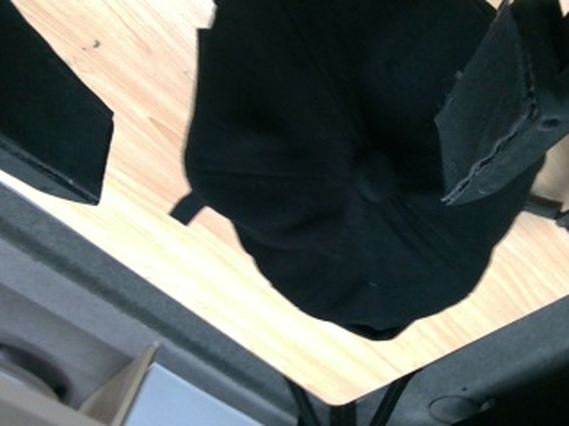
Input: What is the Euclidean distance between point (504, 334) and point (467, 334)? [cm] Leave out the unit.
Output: 104.5
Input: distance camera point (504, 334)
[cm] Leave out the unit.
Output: 135.0
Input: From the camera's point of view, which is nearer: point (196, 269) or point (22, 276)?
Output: point (196, 269)
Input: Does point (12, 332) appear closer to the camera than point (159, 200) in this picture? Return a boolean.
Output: false
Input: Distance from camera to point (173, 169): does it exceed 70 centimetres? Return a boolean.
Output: false
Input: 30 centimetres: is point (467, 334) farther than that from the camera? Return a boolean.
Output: true
